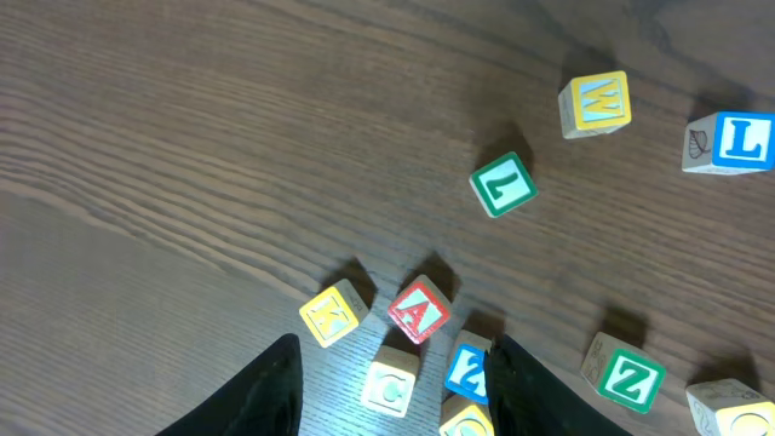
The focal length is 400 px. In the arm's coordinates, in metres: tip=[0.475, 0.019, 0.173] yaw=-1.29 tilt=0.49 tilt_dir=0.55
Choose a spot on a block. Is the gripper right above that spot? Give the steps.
Block: at (623, 373)
Where the gripper would land: (424, 274)
Gap right in the image ≈ 0.114 m
Gap up in the image ≈ -0.051 m
Image right, in the arm's axes = (cos(yaw), sin(yaw)) = (cos(-1.29), sin(-1.29)) = (0.277, -0.961)
Image up, in the arm's axes = (-sin(yaw), cos(yaw)) = (0.961, 0.277)
Move = gap right * image right + gap up * image up = 0.114 * (0.277, -0.961) + (-0.051) * (0.961, 0.277) = (-0.017, -0.124) m
New position = tip + move = (0.475, 0.019) + (-0.017, -0.124) = (0.458, -0.105) m
Length of the move = sqrt((-0.017)^2 + (-0.124)^2) = 0.125 m
Lined up (within 0.02 m)? 0.125 >= 0.02, so no
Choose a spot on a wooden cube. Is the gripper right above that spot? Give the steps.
Wooden cube: at (385, 397)
Where the gripper would land: (424, 274)
Gap right in the image ≈ -0.023 m
Gap up in the image ≈ -0.076 m
Image right, in the arm's axes = (cos(yaw), sin(yaw)) = (cos(-1.29), sin(-1.29)) = (0.277, -0.961)
Image up, in the arm's axes = (-sin(yaw), cos(yaw)) = (0.961, 0.277)
Move = gap right * image right + gap up * image up = -0.023 * (0.277, -0.961) + (-0.076) * (0.961, 0.277) = (-0.079, 0.001) m
New position = tip + move = (0.475, 0.019) + (-0.079, 0.001) = (0.396, 0.020) m
Length of the move = sqrt((-0.079)^2 + 0.001^2) = 0.079 m
Lined up (within 0.02 m)? 0.079 >= 0.02, so no
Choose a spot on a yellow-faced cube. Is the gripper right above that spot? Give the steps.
Yellow-faced cube: at (334, 310)
Where the gripper would land: (424, 274)
Gap right in the image ≈ -0.056 m
Gap up in the image ≈ -0.022 m
Image right, in the arm's axes = (cos(yaw), sin(yaw)) = (cos(-1.29), sin(-1.29)) = (0.277, -0.961)
Image up, in the arm's axes = (-sin(yaw), cos(yaw)) = (0.961, 0.277)
Move = gap right * image right + gap up * image up = -0.056 * (0.277, -0.961) + (-0.022) * (0.961, 0.277) = (-0.037, 0.048) m
New position = tip + move = (0.475, 0.019) + (-0.037, 0.048) = (0.438, 0.067) m
Length of the move = sqrt((-0.037)^2 + 0.048^2) = 0.061 m
Lined up (within 0.02 m)? 0.061 >= 0.02, so no
